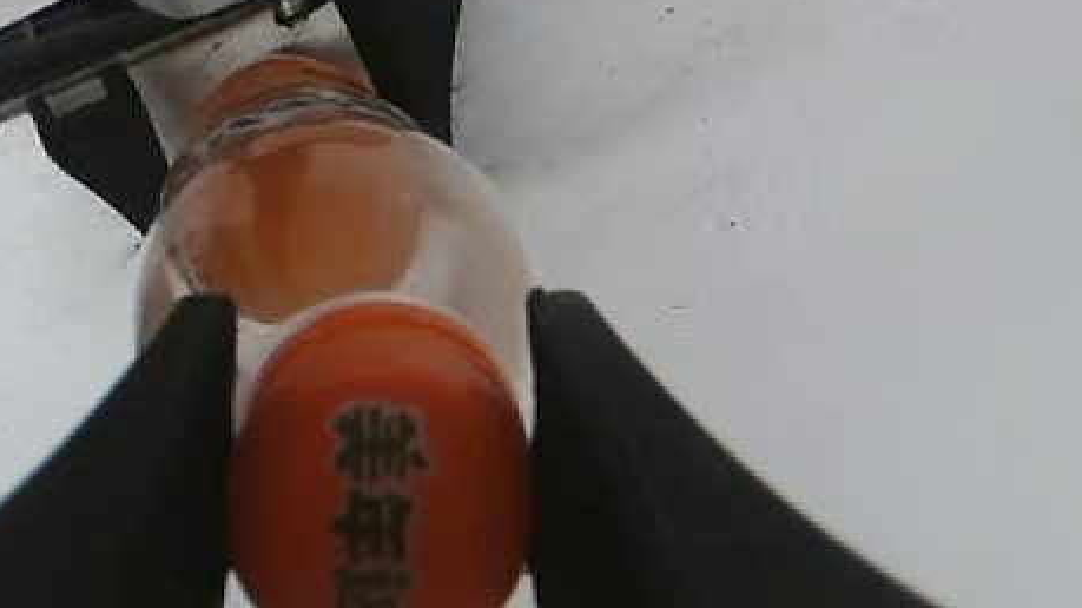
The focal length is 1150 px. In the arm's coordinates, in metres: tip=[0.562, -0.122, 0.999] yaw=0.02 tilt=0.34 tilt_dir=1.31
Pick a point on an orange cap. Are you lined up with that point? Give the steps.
Orange cap: at (380, 481)
Where the gripper would land: (385, 391)
Error right in the picture: about -0.002 m
Error up in the picture: about -0.002 m
Picture right, in the arm's axes = (cos(yaw), sin(yaw)) = (cos(0.02), sin(0.02)) = (1.000, 0.020)
Picture up, in the arm's axes = (-sin(yaw), cos(yaw)) = (-0.020, 1.000)
Move = error right * picture right + error up * picture up = -0.002 * (1.000, 0.020) + (-0.002) * (-0.020, 1.000) = (-0.002, -0.002) m
New position = tip + move = (0.562, -0.122) + (-0.002, -0.002) = (0.560, -0.124) m
Length of the move = sqrt((-0.002)^2 + (-0.002)^2) = 0.003 m
Lined up (within 0.02 m)? 0.003 < 0.02, so yes
